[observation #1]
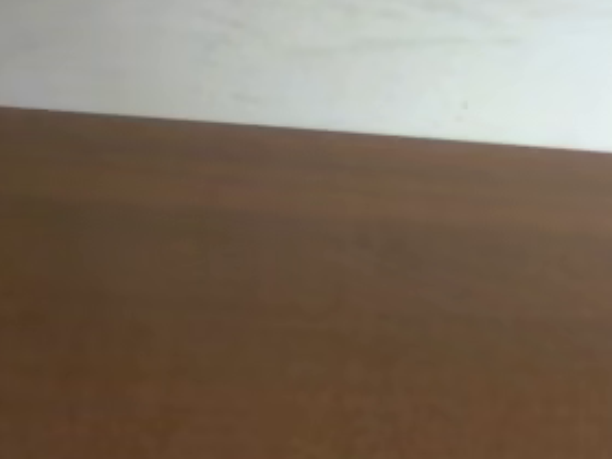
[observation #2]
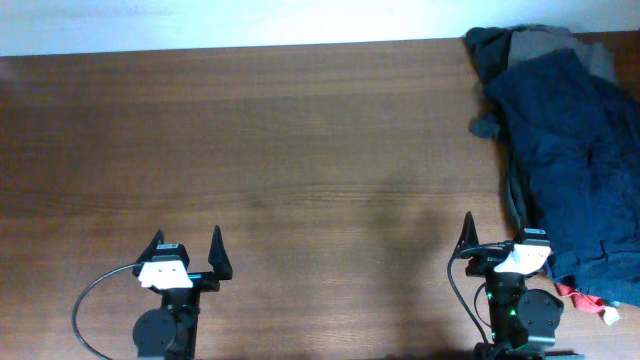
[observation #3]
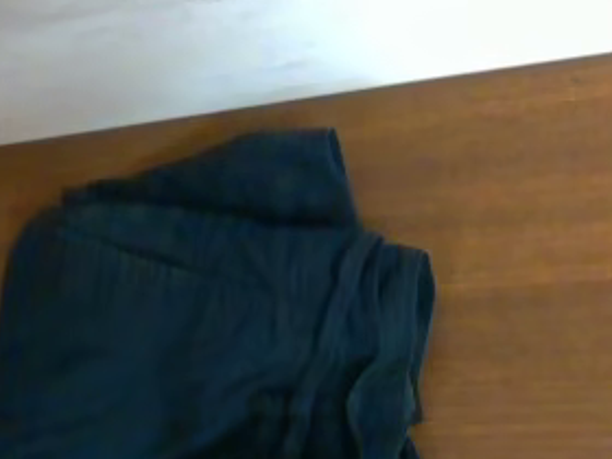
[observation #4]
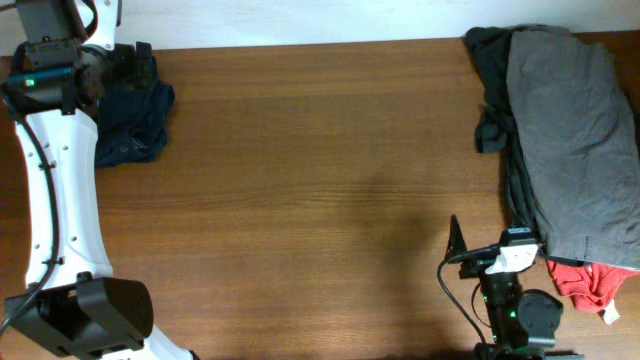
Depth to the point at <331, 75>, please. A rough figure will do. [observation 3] 47 centimeters
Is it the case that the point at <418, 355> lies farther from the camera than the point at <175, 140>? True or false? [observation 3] False
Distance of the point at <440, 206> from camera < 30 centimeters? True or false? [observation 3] False
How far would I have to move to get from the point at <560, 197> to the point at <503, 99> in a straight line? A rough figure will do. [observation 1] 11 centimeters
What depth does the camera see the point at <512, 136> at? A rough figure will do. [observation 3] 45 centimeters
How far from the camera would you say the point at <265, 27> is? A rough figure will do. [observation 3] 42 centimeters
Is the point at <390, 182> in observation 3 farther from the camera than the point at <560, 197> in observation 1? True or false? False
